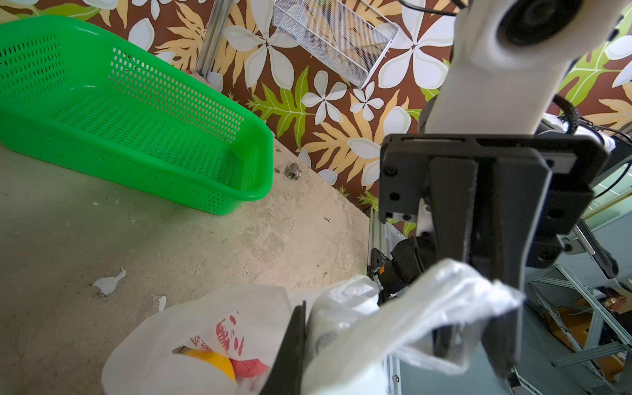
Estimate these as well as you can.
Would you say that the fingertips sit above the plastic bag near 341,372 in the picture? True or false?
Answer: True.
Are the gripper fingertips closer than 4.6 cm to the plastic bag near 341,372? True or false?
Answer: True.
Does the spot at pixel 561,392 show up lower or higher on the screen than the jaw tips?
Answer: Lower.
